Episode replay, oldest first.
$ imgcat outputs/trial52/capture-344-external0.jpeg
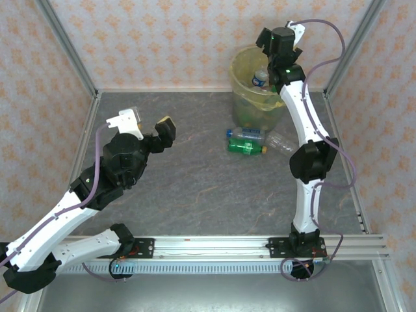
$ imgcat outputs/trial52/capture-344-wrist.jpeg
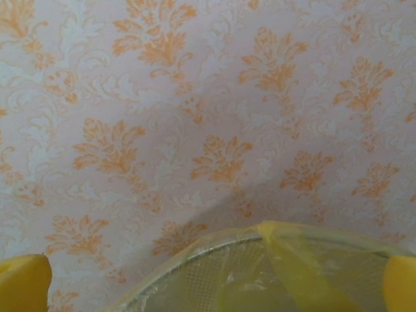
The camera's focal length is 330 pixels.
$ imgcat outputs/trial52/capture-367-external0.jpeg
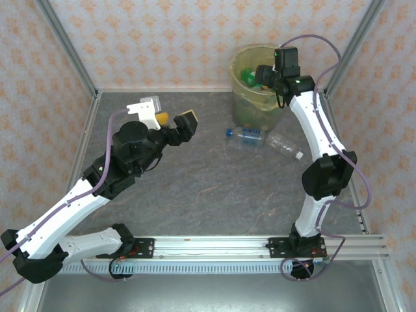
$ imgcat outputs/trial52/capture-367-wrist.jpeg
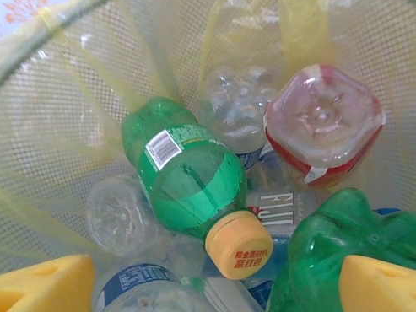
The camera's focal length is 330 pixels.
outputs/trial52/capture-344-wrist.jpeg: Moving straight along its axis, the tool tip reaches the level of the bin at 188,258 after 3.9 inches.
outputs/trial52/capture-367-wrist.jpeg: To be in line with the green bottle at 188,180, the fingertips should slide 0.6 inches left.
